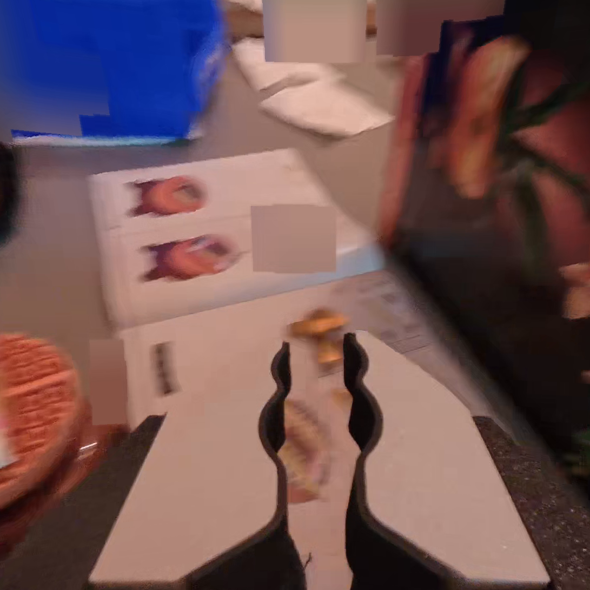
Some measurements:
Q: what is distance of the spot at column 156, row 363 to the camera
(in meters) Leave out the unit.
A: 0.247
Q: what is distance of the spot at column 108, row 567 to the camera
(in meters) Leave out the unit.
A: 0.060
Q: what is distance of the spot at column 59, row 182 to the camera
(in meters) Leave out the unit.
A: 0.400
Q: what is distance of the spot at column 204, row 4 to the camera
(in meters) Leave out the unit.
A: 0.558
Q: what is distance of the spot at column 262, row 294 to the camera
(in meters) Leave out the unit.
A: 0.290
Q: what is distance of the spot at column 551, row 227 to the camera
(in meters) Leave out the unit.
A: 0.179
